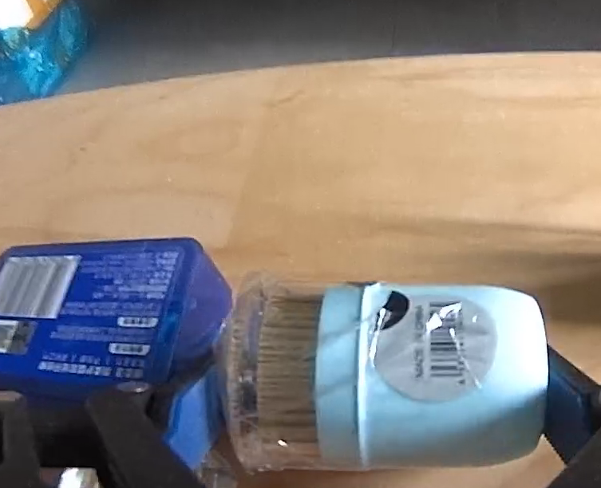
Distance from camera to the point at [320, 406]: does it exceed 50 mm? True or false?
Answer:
True
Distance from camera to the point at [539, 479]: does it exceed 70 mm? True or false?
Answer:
True
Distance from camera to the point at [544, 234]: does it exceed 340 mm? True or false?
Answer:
False
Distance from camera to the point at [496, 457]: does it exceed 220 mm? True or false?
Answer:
False
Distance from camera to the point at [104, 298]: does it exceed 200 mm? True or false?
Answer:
False
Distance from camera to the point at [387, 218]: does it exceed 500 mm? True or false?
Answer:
False
